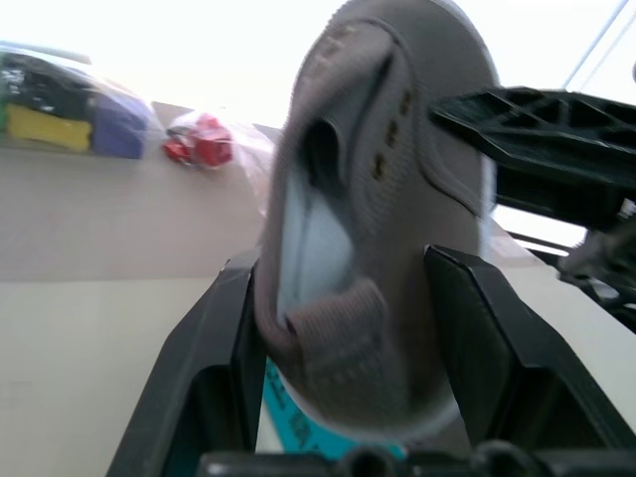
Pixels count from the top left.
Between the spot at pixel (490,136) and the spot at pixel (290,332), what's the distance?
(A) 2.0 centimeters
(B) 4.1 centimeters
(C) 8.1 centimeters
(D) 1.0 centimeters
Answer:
C
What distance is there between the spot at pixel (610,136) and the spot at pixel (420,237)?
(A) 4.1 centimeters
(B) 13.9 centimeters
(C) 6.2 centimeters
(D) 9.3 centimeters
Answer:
C
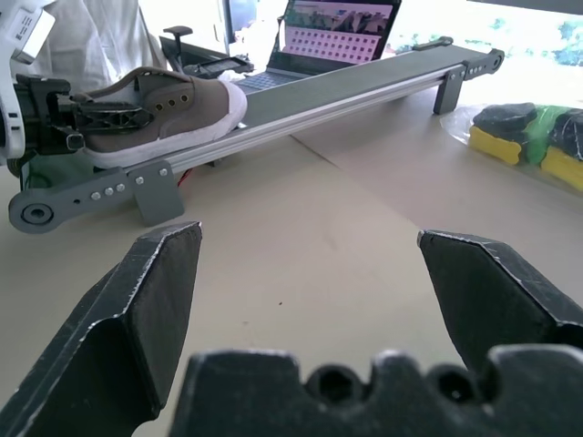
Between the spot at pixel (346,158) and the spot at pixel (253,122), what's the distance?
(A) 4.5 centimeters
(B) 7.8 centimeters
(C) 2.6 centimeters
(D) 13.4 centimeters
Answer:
D
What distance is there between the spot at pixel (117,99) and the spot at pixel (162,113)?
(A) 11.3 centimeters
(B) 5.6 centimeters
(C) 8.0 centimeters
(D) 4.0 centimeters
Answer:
D
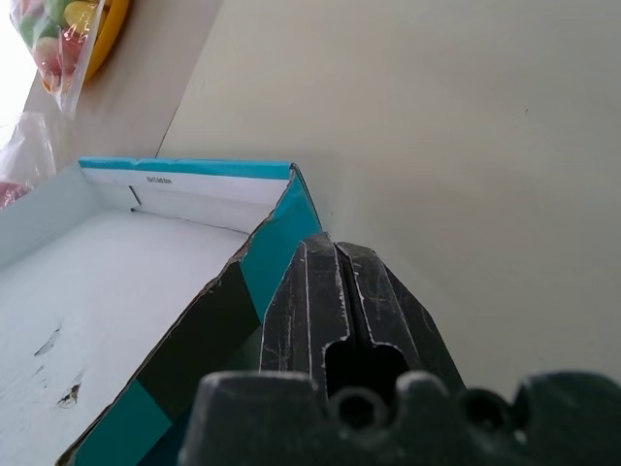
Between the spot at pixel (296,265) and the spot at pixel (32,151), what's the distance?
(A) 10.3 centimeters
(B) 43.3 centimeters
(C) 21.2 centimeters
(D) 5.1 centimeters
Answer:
B
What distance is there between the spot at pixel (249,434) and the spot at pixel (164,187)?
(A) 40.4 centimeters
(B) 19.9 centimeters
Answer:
B
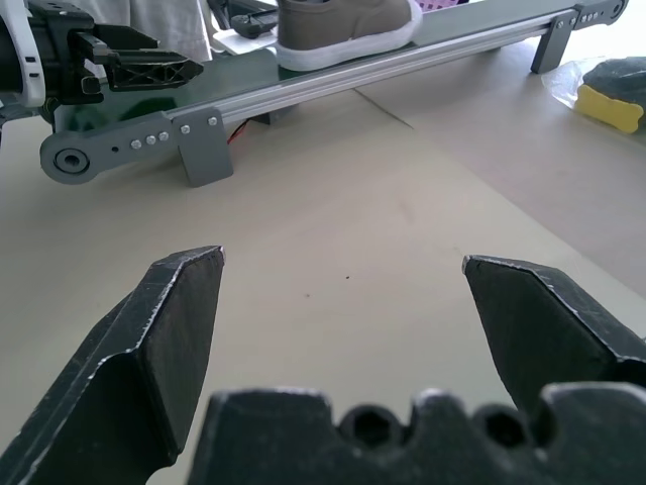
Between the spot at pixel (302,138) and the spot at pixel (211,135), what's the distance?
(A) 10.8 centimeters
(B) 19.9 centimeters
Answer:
A
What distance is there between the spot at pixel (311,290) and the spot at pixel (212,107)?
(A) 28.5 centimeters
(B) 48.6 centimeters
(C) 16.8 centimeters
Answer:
C
